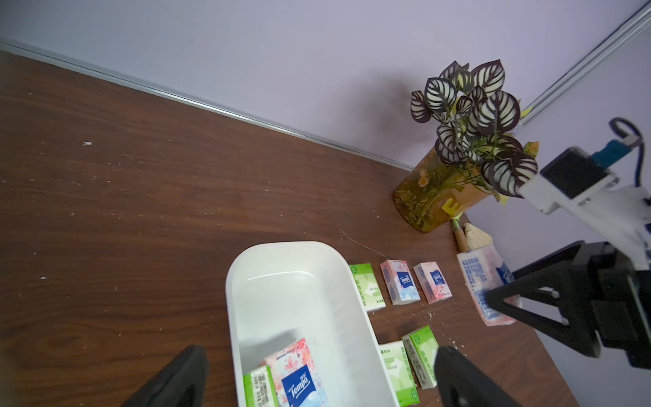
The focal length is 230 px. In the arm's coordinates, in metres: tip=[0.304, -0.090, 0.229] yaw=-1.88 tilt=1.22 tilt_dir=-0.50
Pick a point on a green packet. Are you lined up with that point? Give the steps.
Green packet: at (392, 351)
Going straight down, the gripper lands at: (243, 389)
Offset right in the image ≈ 0.206 m
Offset up in the image ≈ 0.054 m
Image right, in the arm's axes = (cos(yaw), sin(yaw)) = (cos(-1.88), sin(-1.88)) = (-0.304, -0.953)
Image up, in the arm's axes = (-sin(yaw), cos(yaw)) = (0.953, -0.304)
Move = offset right * image right + offset up * image up = 0.206 * (-0.304, -0.953) + 0.054 * (0.953, -0.304) = (-0.011, -0.213) m
Goal = tip + move = (0.304, -0.090) + (-0.011, -0.213) = (0.293, -0.303) m
Length of the move = sqrt((-0.011)^2 + (-0.213)^2) = 0.213 m
Lined up (within 0.02 m)? 0.213 >= 0.02, so no
